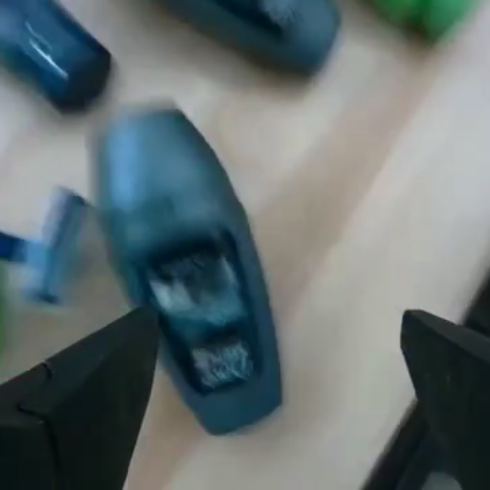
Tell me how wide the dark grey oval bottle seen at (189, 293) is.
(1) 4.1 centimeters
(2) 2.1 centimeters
(1) 4.1 centimeters
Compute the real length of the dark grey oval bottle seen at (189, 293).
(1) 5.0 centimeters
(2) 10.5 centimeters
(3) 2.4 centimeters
(2) 10.5 centimeters
